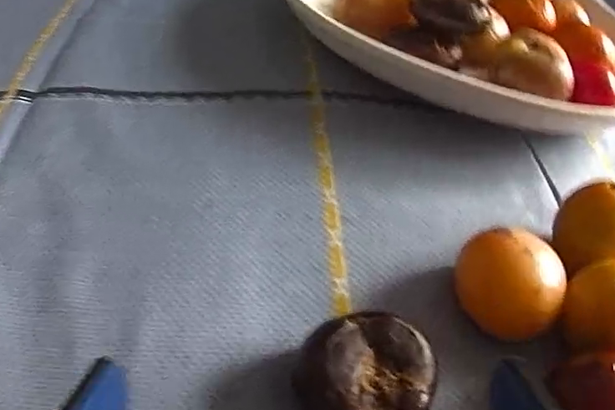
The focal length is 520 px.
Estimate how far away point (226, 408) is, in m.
0.142
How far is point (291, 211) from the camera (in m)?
0.196
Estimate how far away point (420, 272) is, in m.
0.182
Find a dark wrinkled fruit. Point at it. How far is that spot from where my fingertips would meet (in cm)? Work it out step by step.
Where the fingertips would meet: pixel (306, 363), depth ≈ 13.1 cm
Dark wrinkled fruit: pixel (365, 377), depth ≈ 13.3 cm
Forward = object depth − fingertip depth = 13.3 − 13.1 = 0.2 cm
Right of the fingertips ≈ 1.6 cm
Down from the fingertips ≈ 0.5 cm
Straight-line distance = √(forward² + right² + down²) = √(0.2² + 1.6² + 0.5²) = 1.7 cm
